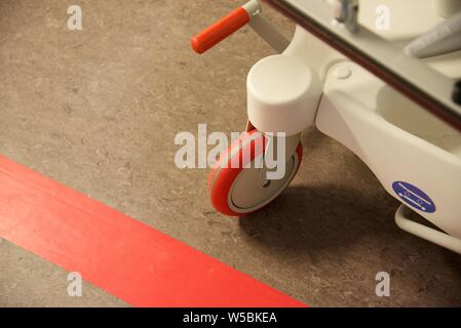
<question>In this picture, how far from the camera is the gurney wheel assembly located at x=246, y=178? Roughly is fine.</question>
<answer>approximately 1.22 meters</answer>
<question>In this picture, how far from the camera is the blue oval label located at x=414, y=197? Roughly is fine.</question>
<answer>approximately 1.08 meters</answer>
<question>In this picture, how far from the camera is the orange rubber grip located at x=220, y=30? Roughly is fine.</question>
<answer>approximately 1.14 meters</answer>
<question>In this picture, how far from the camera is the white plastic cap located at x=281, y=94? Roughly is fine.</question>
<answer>approximately 1.06 meters</answer>
